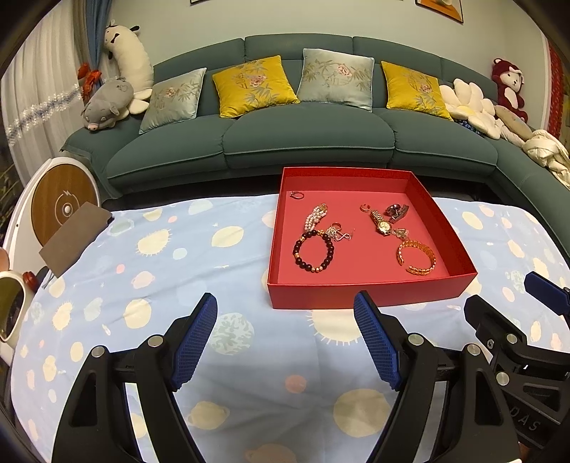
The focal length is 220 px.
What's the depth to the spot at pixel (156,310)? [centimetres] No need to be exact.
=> 23 cm
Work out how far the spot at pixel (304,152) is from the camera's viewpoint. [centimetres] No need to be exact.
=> 80 cm
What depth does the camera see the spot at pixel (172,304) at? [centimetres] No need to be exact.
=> 24 cm
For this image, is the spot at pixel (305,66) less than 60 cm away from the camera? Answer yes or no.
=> no
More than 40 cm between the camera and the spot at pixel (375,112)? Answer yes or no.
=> yes
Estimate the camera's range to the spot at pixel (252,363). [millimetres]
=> 190 mm
